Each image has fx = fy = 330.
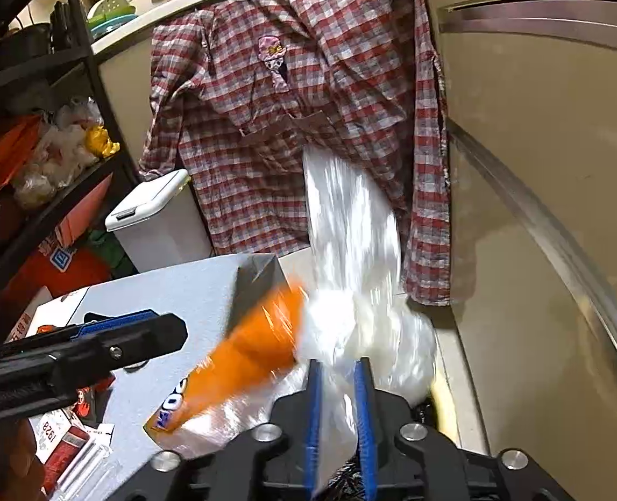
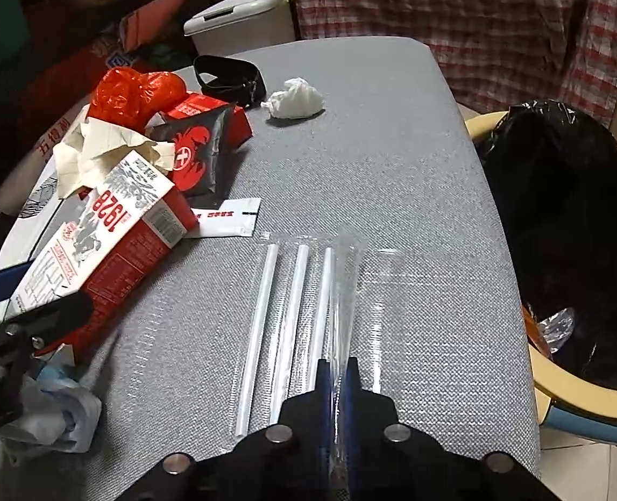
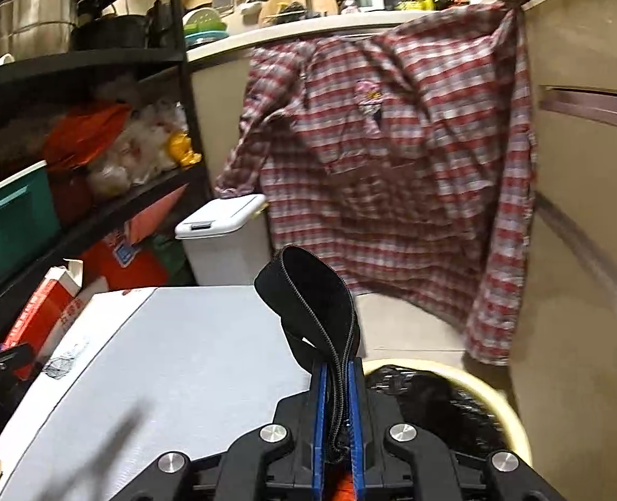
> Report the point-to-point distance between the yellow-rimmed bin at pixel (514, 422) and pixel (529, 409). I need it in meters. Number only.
0.216
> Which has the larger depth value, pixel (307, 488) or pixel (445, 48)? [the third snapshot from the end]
pixel (445, 48)
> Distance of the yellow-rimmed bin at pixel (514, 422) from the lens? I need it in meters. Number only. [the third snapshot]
0.269
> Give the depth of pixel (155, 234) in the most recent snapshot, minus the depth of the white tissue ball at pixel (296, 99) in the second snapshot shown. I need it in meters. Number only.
0.686
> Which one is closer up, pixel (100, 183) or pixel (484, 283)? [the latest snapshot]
pixel (484, 283)
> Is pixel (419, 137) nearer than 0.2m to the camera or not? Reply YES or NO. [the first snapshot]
NO
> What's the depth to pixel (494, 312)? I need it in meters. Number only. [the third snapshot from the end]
0.362
